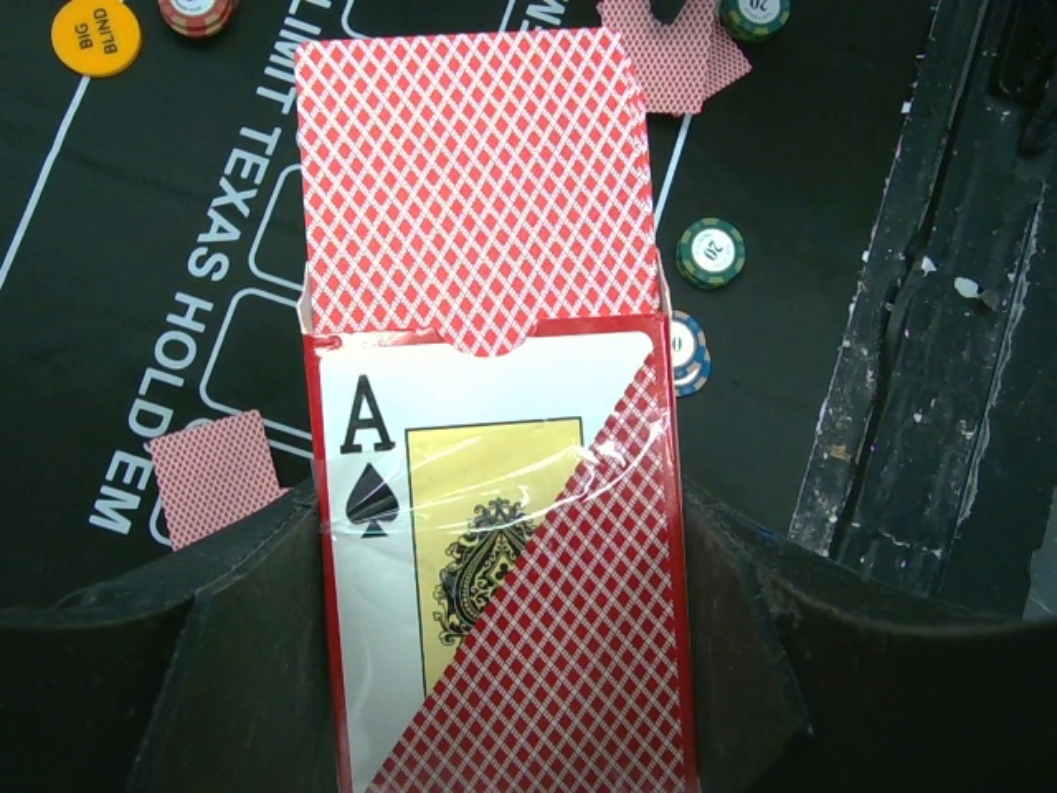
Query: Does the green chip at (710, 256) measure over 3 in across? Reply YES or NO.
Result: NO
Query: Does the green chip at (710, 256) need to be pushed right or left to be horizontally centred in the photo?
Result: Left
